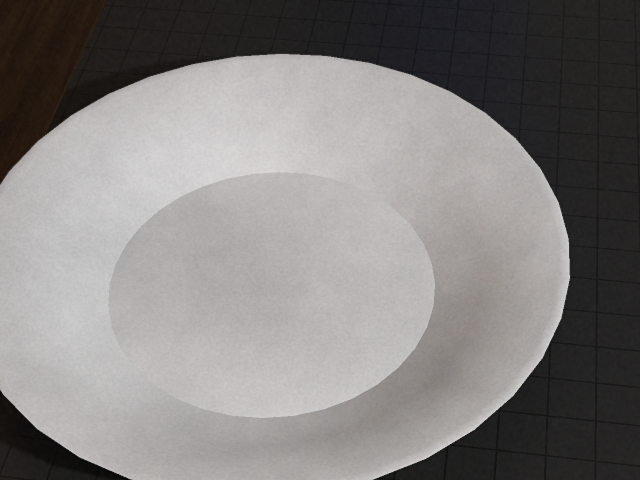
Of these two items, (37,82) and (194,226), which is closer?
(194,226)

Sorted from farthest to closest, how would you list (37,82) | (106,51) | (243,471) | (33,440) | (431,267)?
(37,82) > (106,51) > (431,267) > (33,440) > (243,471)

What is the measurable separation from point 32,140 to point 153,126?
418 millimetres

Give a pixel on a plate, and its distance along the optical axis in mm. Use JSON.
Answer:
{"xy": [274, 272], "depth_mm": 396}

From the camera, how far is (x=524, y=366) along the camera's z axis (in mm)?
343

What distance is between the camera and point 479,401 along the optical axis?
0.338 metres

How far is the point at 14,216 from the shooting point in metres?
0.394

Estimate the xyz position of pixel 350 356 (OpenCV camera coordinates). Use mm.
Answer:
(9, 34, 373)

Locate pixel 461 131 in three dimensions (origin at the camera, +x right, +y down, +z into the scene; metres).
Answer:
(0.046, -0.035, 0.415)

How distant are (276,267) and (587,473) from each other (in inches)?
4.51

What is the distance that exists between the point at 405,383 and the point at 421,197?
7.5 cm

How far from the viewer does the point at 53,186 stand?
0.406 metres

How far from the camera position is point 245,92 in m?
0.436

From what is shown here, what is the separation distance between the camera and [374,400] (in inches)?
14.10

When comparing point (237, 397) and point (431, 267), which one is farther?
point (431, 267)

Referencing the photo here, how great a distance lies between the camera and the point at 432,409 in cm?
34.4

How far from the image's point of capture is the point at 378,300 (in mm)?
387

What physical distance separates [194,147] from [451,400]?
137mm
